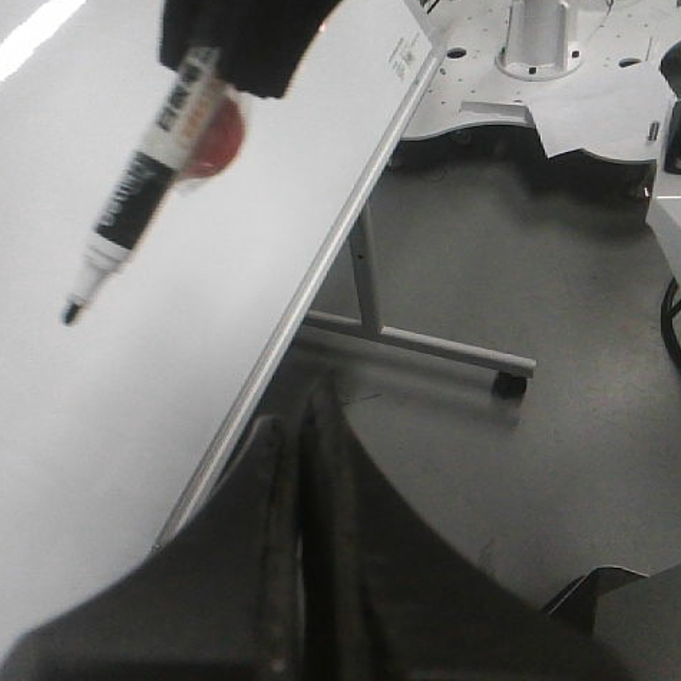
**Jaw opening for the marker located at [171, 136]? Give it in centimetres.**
~1.3 centimetres

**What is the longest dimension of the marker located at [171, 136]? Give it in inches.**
~3.7 inches

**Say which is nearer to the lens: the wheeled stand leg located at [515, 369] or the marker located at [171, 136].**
The marker

